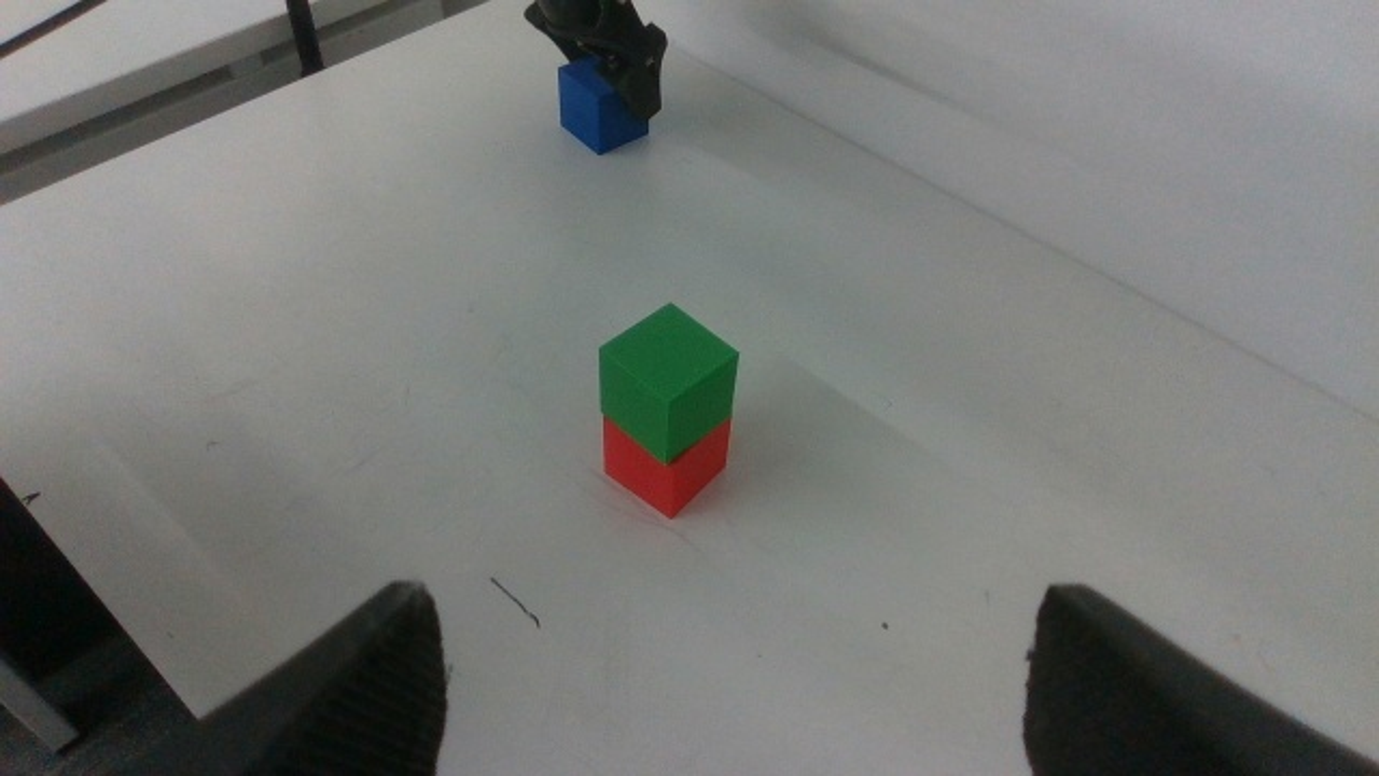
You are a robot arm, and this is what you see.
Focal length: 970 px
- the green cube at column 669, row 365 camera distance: 18.9 inches
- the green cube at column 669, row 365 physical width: 2.8 inches
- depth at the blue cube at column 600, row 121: 28.8 inches
